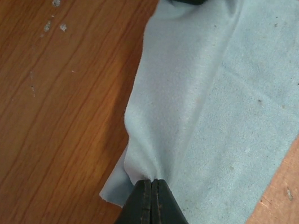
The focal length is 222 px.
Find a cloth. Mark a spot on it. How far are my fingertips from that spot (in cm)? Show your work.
Where the fingertips would meet: pixel (150, 194), depth: about 9.5 cm
Cloth: pixel (233, 90), depth: about 10.9 cm
Ahead = object depth - fingertip depth = 10.9 - 9.5 = 1.4 cm
Right of the fingertips: about 4.2 cm
Down from the fingertips: about -4.6 cm
Total distance = sqrt(ahead^2 + right^2 + down^2) = sqrt(1.4^2 + 4.2^2 + (-4.6)^2) = 6.4 cm
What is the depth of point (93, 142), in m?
0.112
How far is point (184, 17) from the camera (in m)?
0.110
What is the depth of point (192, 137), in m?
0.106
